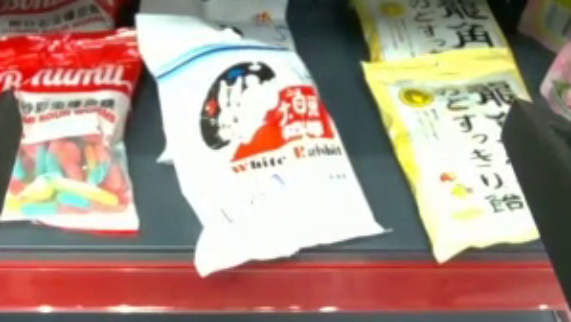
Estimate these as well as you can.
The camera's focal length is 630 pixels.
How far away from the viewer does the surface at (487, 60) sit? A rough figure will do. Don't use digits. fifty-two centimetres
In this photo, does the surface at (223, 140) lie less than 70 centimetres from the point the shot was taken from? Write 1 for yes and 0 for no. 1
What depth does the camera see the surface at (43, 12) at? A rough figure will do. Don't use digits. fifty-one centimetres
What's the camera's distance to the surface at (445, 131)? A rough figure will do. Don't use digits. forty-six centimetres
